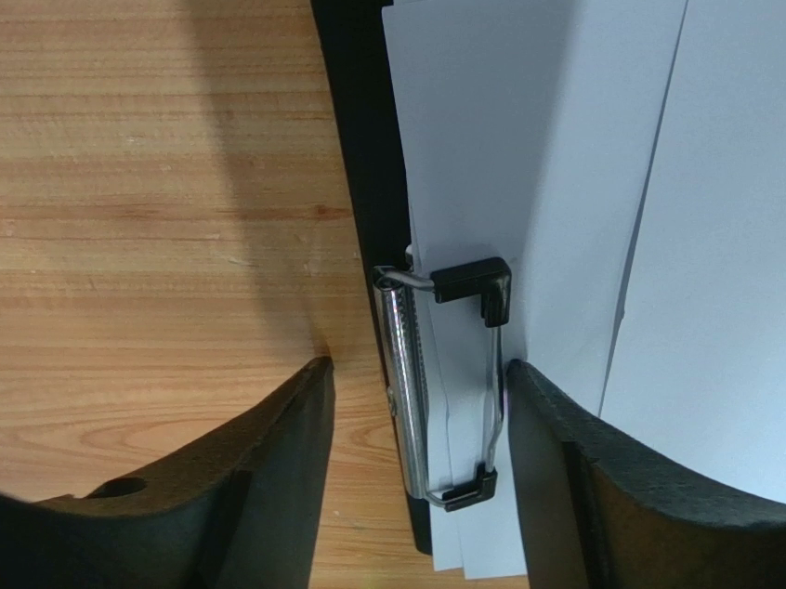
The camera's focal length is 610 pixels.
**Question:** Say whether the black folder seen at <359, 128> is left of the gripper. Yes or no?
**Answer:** yes

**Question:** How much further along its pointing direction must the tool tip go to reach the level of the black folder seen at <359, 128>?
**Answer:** 0.4 in

